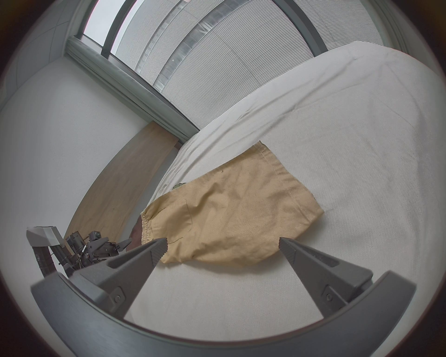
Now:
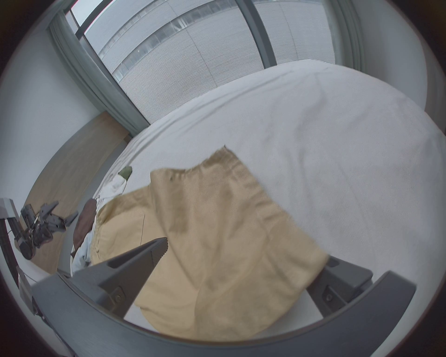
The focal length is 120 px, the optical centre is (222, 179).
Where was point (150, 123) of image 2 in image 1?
[199, 129]
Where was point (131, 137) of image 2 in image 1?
[181, 144]
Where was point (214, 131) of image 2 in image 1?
[296, 151]
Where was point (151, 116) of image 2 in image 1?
[199, 122]
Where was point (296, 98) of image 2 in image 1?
[389, 104]
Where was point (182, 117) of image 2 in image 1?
[236, 124]
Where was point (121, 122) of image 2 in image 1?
[169, 130]
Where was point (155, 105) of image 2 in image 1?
[201, 110]
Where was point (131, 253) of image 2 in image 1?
on the gripper
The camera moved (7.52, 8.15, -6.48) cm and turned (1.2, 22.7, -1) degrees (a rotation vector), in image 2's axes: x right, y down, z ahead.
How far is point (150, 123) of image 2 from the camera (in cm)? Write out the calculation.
In image 1: (199, 129)
Lens distortion: too large to triangulate
Depth by eye ≈ 115.5 cm
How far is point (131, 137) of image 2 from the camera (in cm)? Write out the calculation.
In image 1: (181, 144)
Lens distortion: too large to triangulate
Depth by eye ≈ 117.1 cm
